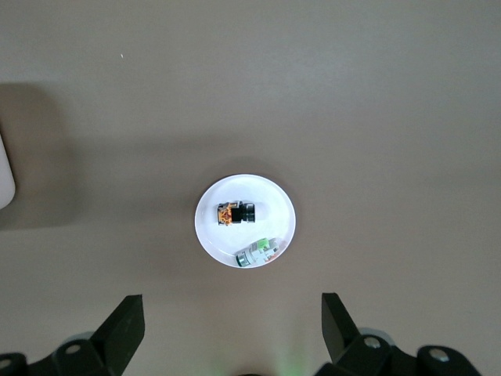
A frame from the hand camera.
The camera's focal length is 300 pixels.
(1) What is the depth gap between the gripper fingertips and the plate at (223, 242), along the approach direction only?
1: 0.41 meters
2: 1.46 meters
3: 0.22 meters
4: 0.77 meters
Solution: 1
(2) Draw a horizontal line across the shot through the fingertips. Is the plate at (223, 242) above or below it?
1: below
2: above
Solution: 2
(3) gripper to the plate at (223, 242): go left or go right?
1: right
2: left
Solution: 2
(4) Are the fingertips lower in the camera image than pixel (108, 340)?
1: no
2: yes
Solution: 1
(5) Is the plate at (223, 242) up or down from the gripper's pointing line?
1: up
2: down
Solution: 2
